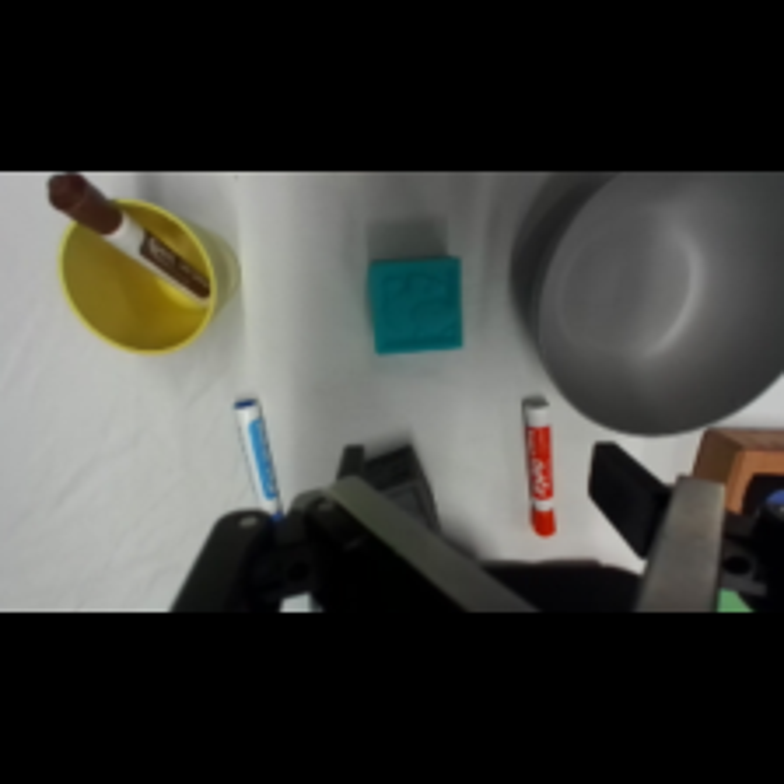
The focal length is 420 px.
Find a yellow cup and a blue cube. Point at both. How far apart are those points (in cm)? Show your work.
Yellow cup: pixel (124, 302), depth ~ 26.1 cm
Blue cube: pixel (418, 302), depth ~ 25.9 cm
Gap in the image plane ~ 18.1 cm
Depth gap = 26.1 - 25.9 = 0.2 cm
Distance = sqrt(gap in the image plane**2 + depth gap**2) = sqrt(18.1**2 + 0.2**2) = 18.1 cm
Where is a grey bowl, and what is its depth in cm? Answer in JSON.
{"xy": [659, 313], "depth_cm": 31.5}
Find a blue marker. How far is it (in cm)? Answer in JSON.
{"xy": [250, 411], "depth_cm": 31.6}
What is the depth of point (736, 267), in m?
0.291
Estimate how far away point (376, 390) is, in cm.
32.9
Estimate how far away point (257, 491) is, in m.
0.341
